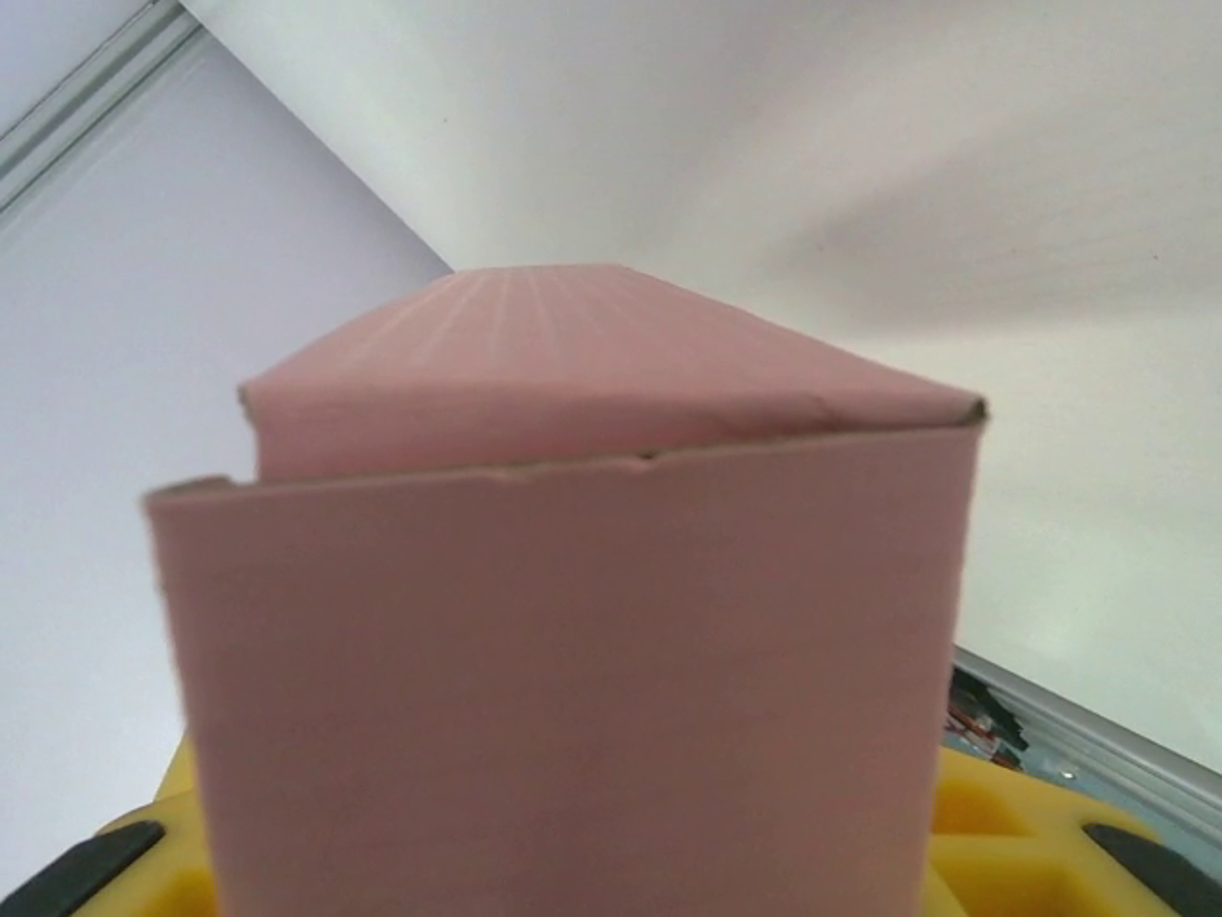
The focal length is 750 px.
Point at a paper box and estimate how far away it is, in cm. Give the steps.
Position in the image: (566, 625)
Opposite edges: (167, 592), (955, 592)
Span in the image = 955 - 167 = 788 px
Actual span ≈ 5.1 cm
Distance = focal length × actual span / span in the image = 750 × 5.1 / 788 = 4.9 cm
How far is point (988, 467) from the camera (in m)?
0.207
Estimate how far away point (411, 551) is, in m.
0.045
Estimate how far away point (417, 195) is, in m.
0.520
